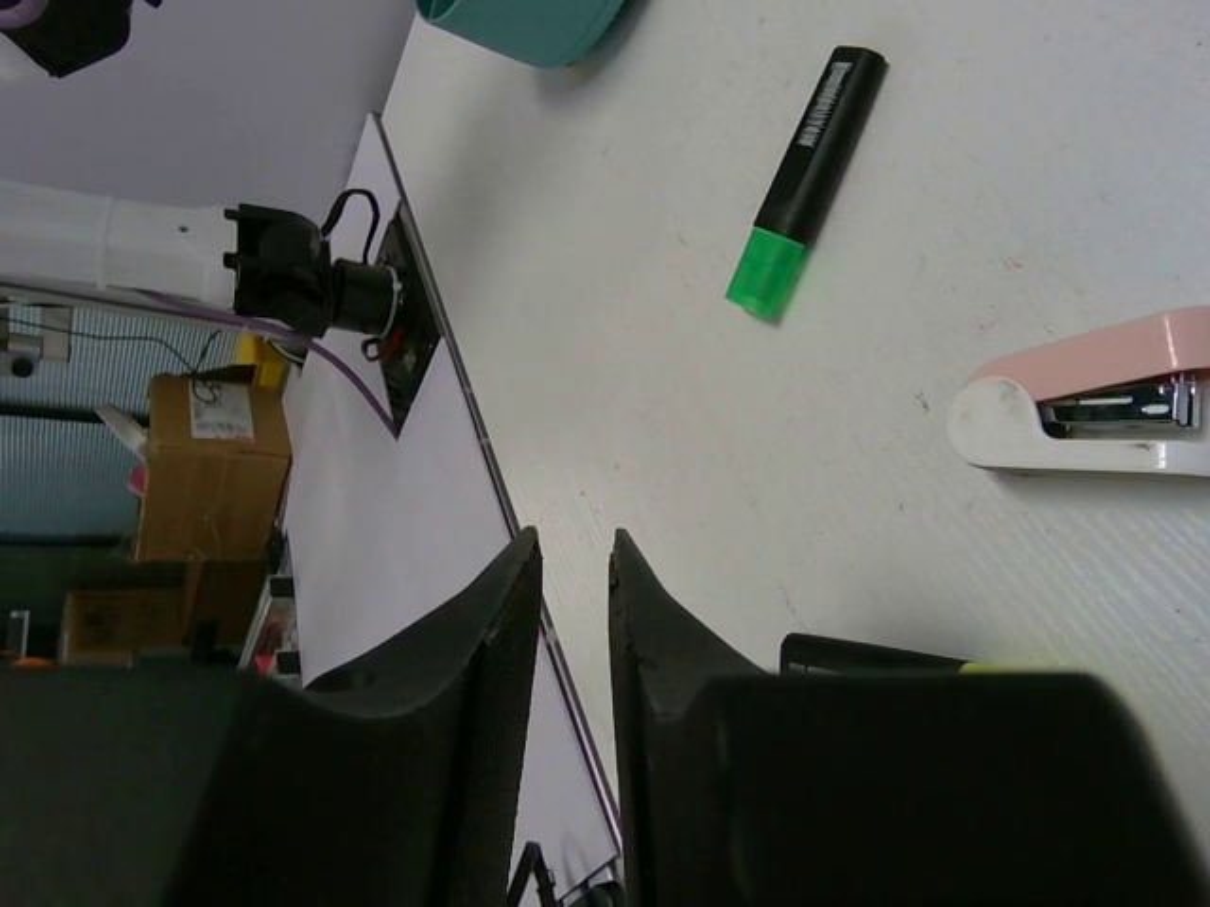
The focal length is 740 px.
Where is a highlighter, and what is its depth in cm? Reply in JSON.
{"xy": [791, 216], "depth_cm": 29.3}
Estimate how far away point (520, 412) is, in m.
0.49
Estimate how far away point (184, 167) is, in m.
0.82
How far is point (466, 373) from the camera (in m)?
0.57
